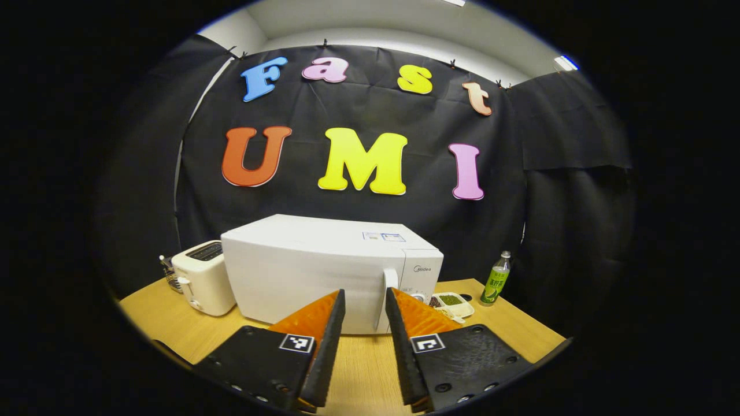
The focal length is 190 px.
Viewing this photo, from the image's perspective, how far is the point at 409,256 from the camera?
0.300 metres

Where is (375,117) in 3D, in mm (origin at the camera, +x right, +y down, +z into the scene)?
(35, -468, 709)

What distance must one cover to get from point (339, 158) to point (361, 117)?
23.8cm

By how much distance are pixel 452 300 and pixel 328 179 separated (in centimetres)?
66.3

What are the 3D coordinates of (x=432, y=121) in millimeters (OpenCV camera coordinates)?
(312, -494, 744)

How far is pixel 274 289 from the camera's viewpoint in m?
0.285

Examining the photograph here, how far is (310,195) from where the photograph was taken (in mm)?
695

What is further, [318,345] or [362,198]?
[362,198]

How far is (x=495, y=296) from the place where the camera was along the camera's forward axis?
0.414 m

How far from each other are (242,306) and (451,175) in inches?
35.95

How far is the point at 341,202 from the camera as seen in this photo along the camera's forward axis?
28.18 inches

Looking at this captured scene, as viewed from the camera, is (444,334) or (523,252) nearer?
(444,334)

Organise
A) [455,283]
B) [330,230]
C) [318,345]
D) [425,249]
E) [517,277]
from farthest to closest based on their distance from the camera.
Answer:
1. [517,277]
2. [455,283]
3. [330,230]
4. [425,249]
5. [318,345]

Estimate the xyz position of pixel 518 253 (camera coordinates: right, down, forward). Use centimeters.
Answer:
(88.1, 27.8, 77.9)

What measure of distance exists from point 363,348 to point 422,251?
0.264 metres

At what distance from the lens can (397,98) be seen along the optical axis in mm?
710

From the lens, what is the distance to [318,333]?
78 mm

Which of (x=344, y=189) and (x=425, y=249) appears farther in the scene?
(x=344, y=189)

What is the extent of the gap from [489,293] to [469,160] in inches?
26.27

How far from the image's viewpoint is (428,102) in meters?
0.737

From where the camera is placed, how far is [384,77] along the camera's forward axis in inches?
27.19

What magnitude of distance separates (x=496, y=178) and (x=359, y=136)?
730mm

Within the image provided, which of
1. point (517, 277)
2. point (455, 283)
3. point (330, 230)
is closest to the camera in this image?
point (330, 230)
